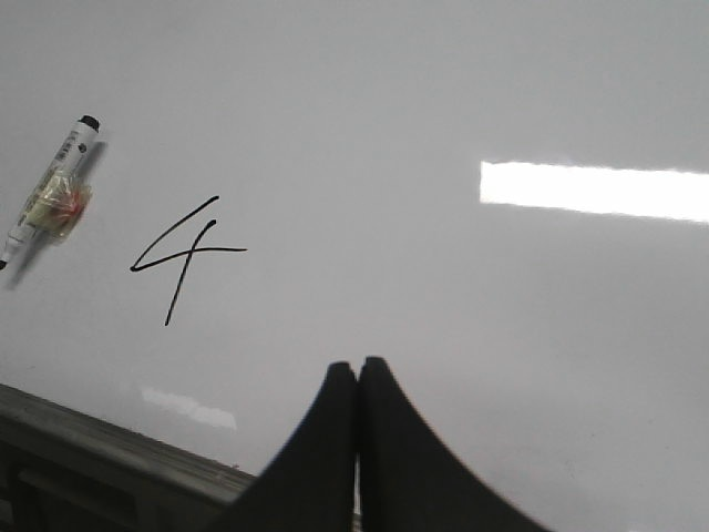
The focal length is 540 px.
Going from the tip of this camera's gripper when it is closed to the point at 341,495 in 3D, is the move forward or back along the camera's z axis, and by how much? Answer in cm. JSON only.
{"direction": "back", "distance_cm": 4.9}

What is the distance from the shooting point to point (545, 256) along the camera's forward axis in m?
0.299

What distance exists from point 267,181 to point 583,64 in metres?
0.213

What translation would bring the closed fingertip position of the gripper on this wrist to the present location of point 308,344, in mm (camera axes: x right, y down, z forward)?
(-31, 22, 208)

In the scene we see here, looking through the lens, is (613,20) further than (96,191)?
No

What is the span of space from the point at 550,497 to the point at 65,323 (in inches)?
13.05

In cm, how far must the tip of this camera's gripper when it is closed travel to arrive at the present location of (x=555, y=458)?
18.7

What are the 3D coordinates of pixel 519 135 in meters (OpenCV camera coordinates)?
(0.096, -0.071, 0.327)

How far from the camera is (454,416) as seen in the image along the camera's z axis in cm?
28.5

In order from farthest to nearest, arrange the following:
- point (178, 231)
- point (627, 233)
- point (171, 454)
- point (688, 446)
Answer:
point (178, 231) > point (171, 454) > point (627, 233) > point (688, 446)

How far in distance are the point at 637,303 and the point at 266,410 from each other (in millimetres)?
211

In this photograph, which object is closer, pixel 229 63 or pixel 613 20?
pixel 613 20

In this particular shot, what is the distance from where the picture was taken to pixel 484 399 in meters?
0.283

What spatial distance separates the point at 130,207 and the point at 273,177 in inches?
4.57

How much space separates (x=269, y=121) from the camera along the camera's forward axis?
39.4 centimetres

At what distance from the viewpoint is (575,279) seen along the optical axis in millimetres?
290

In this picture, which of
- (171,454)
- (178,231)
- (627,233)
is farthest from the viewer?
(178,231)

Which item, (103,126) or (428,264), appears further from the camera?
(103,126)

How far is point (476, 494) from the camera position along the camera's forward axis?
68 millimetres

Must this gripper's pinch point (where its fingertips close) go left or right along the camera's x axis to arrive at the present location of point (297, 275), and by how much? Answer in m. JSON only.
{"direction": "left", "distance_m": 0.040}

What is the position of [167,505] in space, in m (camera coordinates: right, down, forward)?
(-0.114, 0.149, 0.325)

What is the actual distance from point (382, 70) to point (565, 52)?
0.118 meters

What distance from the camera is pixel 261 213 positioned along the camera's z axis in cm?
36.9

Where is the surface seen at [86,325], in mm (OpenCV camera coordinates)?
(-190, 49, 381)

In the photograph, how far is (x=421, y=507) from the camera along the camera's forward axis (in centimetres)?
6.5

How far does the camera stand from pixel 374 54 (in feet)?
1.259

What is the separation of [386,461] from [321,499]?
0.013 m
